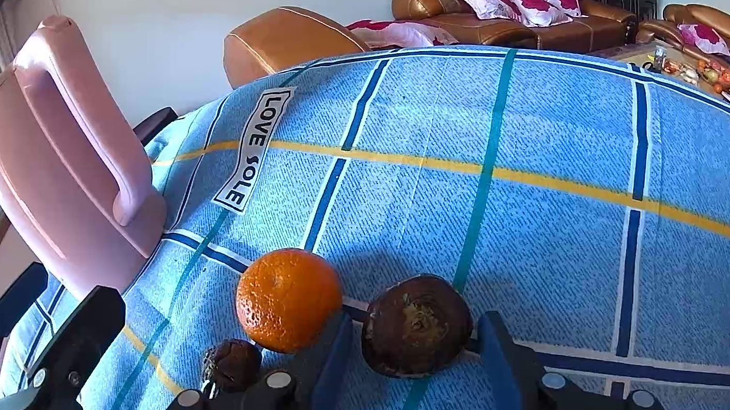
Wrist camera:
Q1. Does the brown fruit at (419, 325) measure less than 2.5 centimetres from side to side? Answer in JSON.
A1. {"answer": false}

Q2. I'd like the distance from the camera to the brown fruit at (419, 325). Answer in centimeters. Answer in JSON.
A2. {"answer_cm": 10.6}

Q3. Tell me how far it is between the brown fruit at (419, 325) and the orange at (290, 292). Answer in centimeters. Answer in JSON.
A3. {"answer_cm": 5.1}

